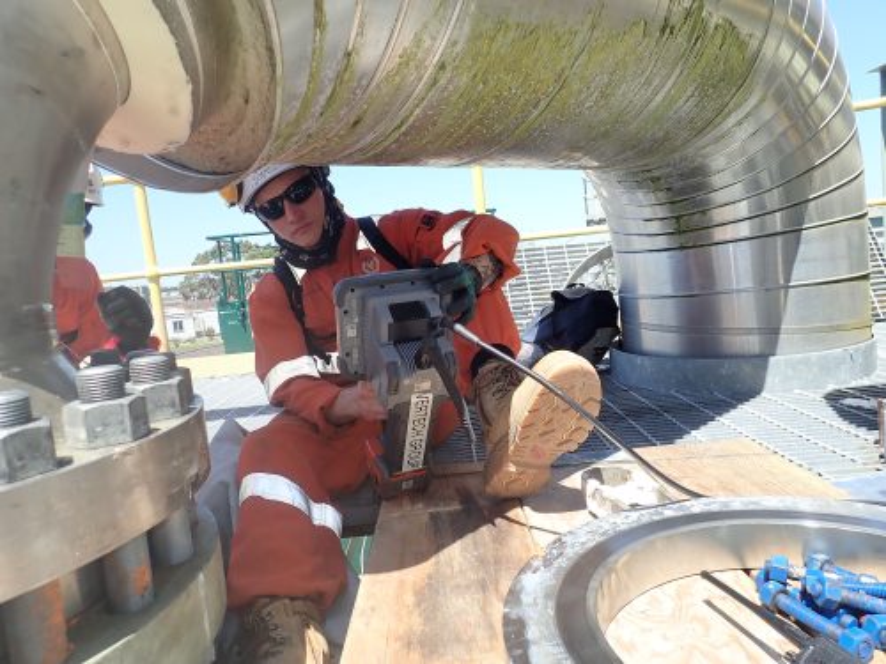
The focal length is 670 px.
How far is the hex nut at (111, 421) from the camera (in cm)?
60.4
